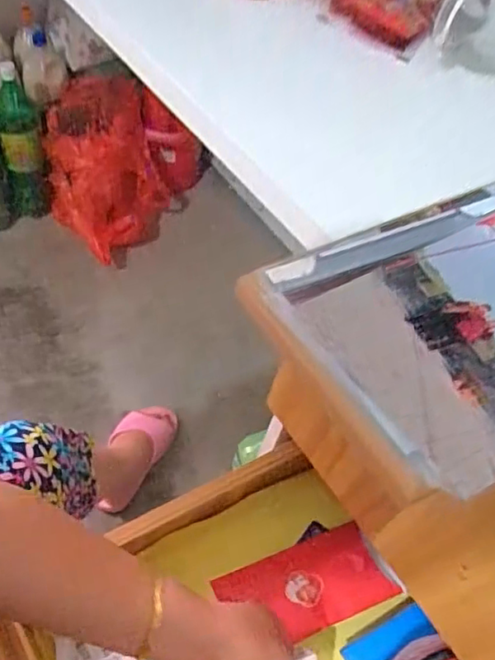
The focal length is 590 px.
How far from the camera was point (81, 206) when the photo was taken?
135.3 centimetres

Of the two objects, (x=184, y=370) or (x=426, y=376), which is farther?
(x=184, y=370)

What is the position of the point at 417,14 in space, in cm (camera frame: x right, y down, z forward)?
(13.1, -24.6, 57.1)

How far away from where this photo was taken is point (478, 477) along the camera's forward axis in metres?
0.273

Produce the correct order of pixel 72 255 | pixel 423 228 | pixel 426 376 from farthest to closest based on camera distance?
1. pixel 72 255
2. pixel 423 228
3. pixel 426 376

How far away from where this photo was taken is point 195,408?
1164 millimetres

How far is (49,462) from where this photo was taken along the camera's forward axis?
615 mm

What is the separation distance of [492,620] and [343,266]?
244 millimetres

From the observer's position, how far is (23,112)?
1.274 m

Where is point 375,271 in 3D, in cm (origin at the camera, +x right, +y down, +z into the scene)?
(6.9, -2.8, 35.7)

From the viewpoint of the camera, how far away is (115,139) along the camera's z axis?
1.314m

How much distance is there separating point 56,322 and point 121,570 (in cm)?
99.0

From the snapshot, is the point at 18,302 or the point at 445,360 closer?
the point at 445,360

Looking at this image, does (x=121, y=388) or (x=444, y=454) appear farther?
(x=121, y=388)

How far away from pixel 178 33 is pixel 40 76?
35.5 cm

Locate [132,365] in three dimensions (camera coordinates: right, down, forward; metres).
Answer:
(-0.246, 0.079, 1.230)

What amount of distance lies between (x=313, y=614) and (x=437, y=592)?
0.503 ft

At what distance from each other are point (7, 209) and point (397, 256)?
1171 mm

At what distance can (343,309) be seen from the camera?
33.3 centimetres

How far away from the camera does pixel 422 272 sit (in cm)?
36.1

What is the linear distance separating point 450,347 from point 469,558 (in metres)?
0.147

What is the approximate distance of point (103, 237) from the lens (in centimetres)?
139.9

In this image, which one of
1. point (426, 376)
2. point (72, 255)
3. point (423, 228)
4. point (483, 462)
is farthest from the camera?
point (72, 255)
